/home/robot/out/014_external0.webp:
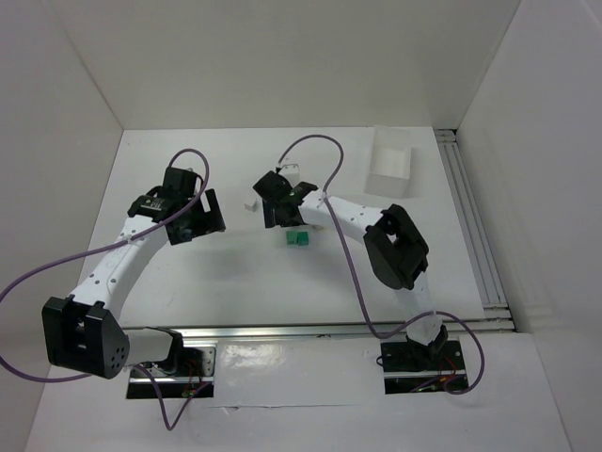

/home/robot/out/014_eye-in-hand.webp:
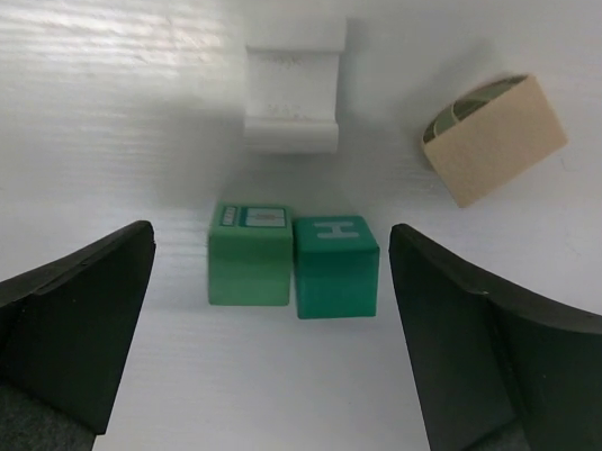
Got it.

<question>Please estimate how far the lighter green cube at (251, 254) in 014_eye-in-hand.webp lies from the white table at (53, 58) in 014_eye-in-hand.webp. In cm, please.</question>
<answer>10.0</answer>
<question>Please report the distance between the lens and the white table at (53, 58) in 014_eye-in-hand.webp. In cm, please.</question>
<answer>15.8</answer>
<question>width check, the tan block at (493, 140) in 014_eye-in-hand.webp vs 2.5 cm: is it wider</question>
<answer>Yes</answer>
